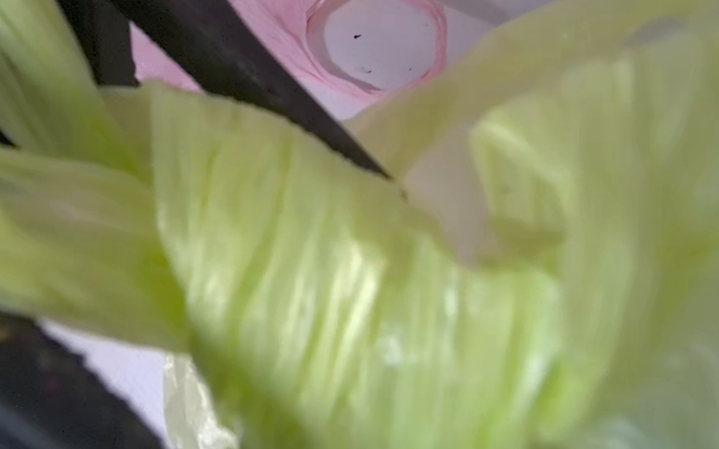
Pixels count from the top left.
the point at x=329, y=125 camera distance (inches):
3.5
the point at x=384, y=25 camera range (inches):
15.8
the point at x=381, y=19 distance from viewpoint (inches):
15.9
